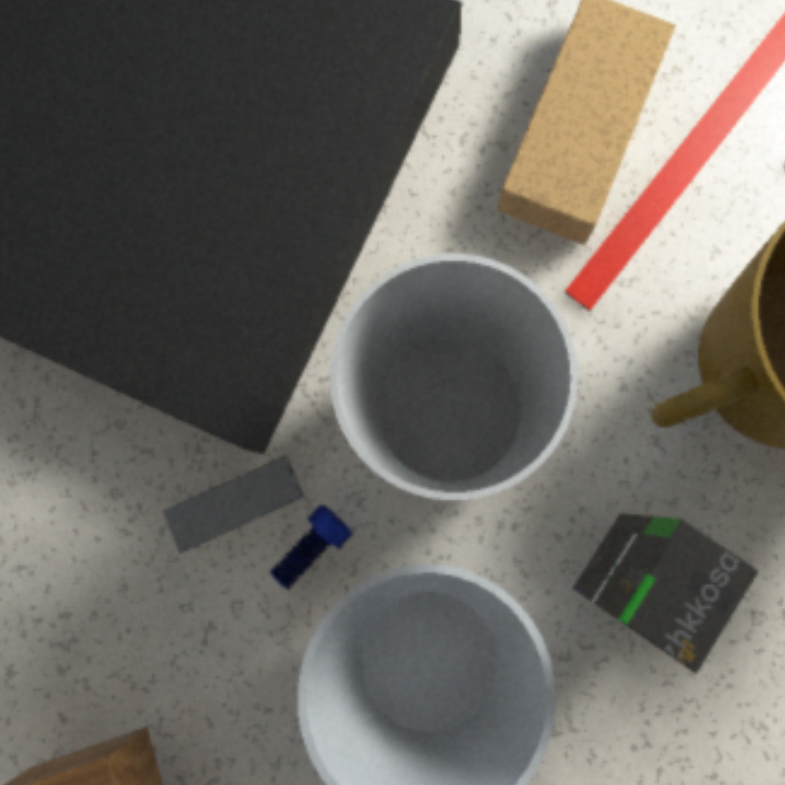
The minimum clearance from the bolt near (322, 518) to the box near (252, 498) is 8 mm.
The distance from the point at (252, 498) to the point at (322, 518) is 33 mm.
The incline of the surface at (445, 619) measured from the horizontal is 0 degrees.
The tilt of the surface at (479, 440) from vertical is 90 degrees.
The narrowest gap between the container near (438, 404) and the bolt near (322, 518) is 31 mm.
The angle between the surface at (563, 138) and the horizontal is 0 degrees.
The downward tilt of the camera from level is 83 degrees.
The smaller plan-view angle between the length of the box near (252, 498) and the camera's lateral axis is 24 degrees.
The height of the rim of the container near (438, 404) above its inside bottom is 123 mm.
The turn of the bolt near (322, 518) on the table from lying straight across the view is 46 degrees.
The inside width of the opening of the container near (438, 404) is 71 mm.
